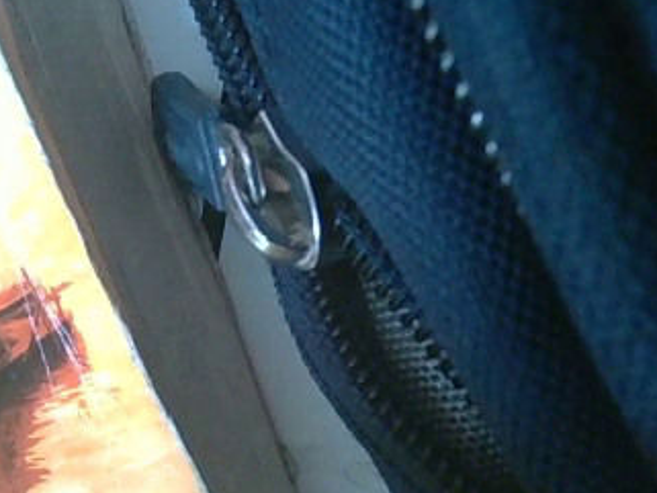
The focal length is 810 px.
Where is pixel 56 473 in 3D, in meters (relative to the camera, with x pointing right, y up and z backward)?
(-0.031, -0.026, -0.087)

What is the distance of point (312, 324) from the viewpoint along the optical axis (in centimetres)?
7.5

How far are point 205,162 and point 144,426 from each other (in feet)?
0.090

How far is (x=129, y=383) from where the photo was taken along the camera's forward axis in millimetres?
78

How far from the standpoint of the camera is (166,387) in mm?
79

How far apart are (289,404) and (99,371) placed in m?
0.024

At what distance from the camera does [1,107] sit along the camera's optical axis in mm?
78

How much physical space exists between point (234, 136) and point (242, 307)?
2.5cm

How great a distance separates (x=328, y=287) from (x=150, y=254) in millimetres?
22

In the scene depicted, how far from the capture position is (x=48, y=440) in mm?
86

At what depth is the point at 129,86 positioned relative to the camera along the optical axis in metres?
0.093

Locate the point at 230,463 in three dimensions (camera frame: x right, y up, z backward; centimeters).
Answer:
(-1.0, -2.3, -8.4)

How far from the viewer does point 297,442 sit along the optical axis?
9.5 cm

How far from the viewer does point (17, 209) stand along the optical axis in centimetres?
8.0

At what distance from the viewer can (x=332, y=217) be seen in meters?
0.070

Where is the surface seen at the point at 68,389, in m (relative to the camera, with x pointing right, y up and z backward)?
(-0.028, -0.015, -0.083)
